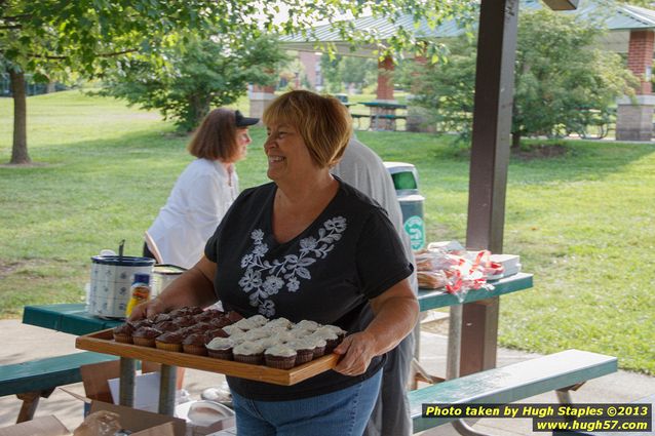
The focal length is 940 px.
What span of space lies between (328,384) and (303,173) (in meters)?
0.60

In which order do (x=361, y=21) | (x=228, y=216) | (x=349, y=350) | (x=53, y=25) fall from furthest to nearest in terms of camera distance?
1. (x=361, y=21)
2. (x=53, y=25)
3. (x=228, y=216)
4. (x=349, y=350)

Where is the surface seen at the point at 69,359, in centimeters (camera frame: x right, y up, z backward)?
(-113, -62, -410)

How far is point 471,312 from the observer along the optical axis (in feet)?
18.0

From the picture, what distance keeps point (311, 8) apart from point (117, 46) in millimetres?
1732

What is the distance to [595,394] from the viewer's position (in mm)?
6285

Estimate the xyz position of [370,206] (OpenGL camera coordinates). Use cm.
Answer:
(12, 3, -263)

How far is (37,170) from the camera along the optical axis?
18594mm

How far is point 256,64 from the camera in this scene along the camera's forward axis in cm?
2283

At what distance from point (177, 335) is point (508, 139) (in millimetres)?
3158

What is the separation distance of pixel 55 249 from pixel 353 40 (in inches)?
218

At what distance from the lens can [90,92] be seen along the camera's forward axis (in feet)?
79.6

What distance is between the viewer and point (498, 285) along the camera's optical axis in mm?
5195

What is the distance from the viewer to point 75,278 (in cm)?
1074

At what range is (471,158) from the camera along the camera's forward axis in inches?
215

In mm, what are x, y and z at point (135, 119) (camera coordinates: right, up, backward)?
(-5831, 2985, -28328)

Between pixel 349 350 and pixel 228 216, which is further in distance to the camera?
pixel 228 216

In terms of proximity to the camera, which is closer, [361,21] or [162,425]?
[162,425]

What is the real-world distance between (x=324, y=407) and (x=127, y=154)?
19.8 meters

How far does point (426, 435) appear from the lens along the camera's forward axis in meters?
5.17

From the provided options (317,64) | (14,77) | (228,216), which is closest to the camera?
(228,216)

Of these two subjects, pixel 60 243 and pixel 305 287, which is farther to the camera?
pixel 60 243

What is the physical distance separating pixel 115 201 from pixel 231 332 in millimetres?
13471
